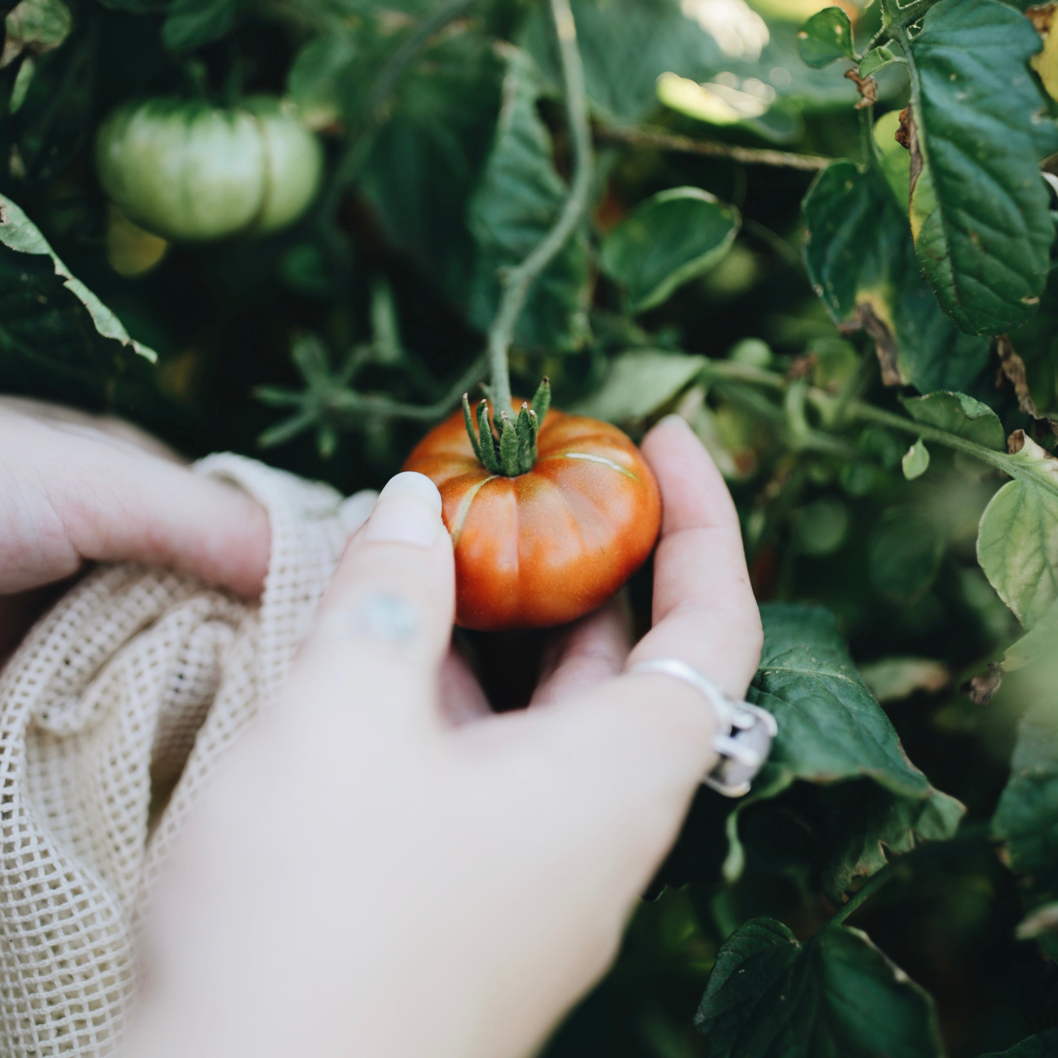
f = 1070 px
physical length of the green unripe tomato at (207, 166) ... 2.5 in
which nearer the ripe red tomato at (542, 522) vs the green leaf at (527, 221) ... the ripe red tomato
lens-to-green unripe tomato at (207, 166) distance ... 11.7 in
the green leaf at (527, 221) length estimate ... 3.5 in
